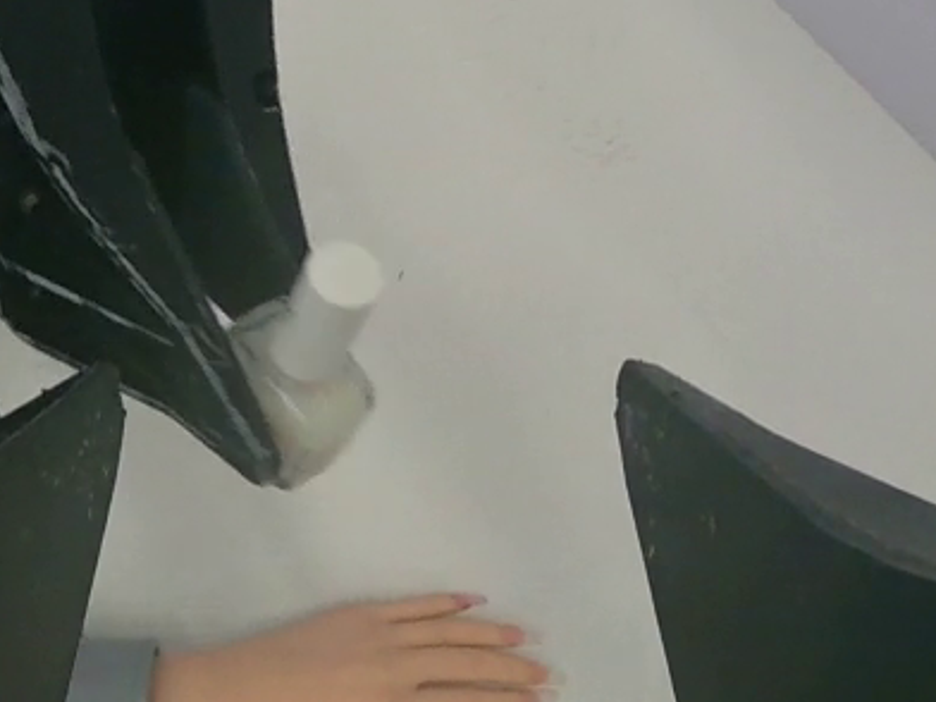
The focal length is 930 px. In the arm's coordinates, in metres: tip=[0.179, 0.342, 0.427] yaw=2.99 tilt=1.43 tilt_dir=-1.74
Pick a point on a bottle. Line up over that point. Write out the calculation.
Bottle: at (306, 385)
Where the gripper would land: (313, 698)
Error right in the picture ≈ -0.009 m
Error up in the picture ≈ 0.021 m
Picture right, in the arm's axes = (cos(yaw), sin(yaw)) = (cos(2.99), sin(2.99)) = (-0.989, 0.151)
Picture up, in the arm's axes = (-sin(yaw), cos(yaw)) = (-0.151, -0.989)
Move = error right × picture right + error up × picture up = -0.009 × (-0.989, 0.151) + 0.021 × (-0.151, -0.989) = (0.006, -0.022) m
Target = tip + move = (0.179, 0.342) + (0.006, -0.022) = (0.185, 0.320) m
Length of the move = √(0.006² + (-0.022)²) = 0.023 m
Lined up before the move (within 0.02 m)? 0.023 ≥ 0.02, so no
